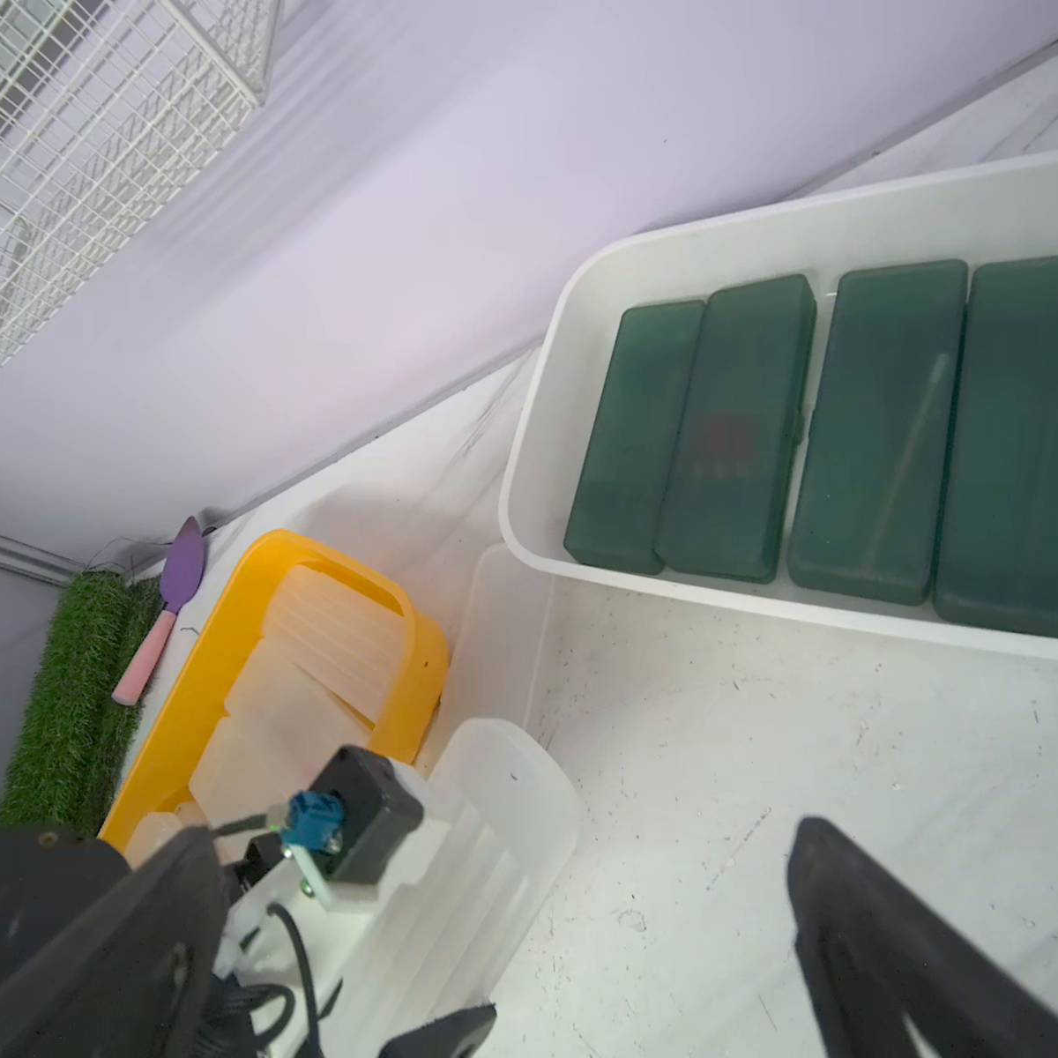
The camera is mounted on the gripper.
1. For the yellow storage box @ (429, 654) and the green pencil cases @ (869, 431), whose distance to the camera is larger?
yellow storage box
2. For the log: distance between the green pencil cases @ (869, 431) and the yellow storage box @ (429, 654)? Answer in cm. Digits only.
31.6
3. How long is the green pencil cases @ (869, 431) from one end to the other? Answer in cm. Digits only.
19.6
